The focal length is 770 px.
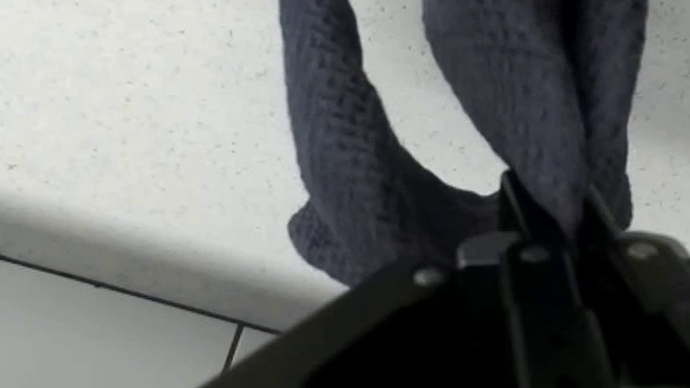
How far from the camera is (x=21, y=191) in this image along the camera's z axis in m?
0.60

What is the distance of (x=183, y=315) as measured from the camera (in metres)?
0.66

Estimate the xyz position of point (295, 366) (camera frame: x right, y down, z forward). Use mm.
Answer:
(-6, 23, 103)

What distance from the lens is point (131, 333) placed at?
639mm

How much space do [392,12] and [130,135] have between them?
0.690ft

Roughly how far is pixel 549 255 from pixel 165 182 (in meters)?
0.46

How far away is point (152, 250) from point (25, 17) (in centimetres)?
20.5

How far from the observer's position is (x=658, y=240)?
0.13 m

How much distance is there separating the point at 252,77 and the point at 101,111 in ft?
0.38

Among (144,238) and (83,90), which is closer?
(83,90)

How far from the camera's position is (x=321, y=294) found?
61.0cm

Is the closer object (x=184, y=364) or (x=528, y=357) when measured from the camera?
(x=528, y=357)

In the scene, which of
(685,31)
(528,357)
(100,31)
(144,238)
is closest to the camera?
(528,357)

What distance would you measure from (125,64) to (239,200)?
12.4 centimetres

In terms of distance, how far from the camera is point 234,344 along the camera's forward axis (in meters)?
0.65

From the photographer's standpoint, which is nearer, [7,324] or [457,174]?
[457,174]

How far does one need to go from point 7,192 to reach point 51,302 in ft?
0.33

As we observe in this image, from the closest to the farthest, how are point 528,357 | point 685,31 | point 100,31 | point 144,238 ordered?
point 528,357 < point 685,31 < point 100,31 < point 144,238

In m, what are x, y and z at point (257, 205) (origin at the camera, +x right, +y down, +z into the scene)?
(-0.061, 0.008, 0.556)

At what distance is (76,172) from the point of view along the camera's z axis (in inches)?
22.40

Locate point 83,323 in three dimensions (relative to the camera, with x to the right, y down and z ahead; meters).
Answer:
(-0.207, 0.102, 0.637)

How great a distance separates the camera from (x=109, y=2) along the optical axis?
464 mm

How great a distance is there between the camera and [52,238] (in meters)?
0.63
